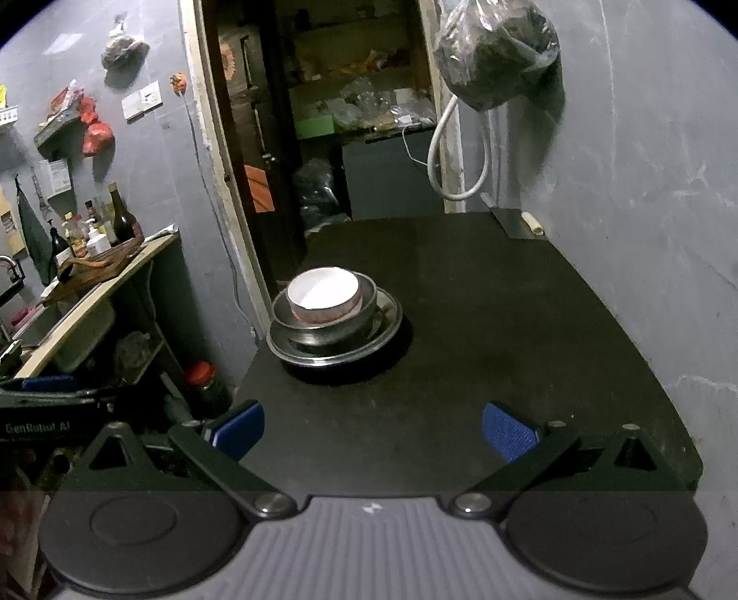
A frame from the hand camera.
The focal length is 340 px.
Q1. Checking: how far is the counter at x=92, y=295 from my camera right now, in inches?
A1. 28.1 in

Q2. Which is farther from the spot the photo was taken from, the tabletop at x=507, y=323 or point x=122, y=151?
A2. point x=122, y=151

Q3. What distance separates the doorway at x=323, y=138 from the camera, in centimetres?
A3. 192.6 cm

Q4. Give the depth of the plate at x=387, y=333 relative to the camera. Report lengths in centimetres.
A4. 36.8 cm

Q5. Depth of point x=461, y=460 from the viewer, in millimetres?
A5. 262 mm

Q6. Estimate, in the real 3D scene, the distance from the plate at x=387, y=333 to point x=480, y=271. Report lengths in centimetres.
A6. 23.2 cm

